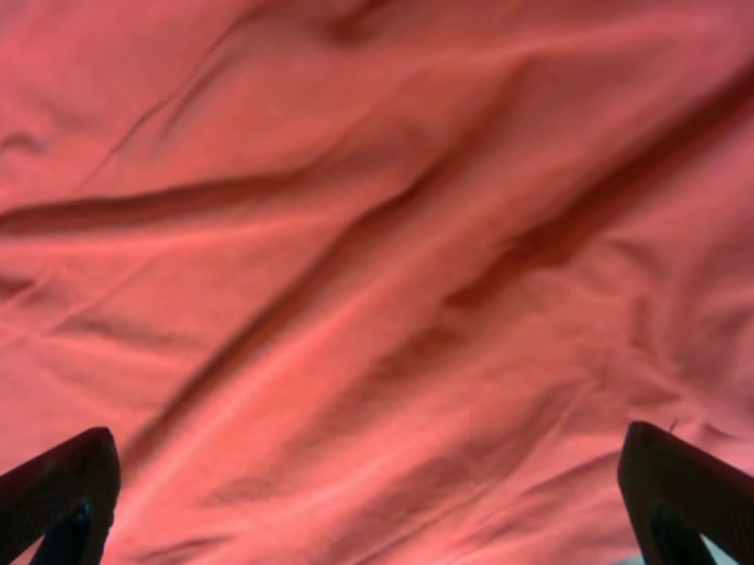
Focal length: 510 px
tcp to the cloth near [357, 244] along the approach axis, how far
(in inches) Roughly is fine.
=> ~5 inches
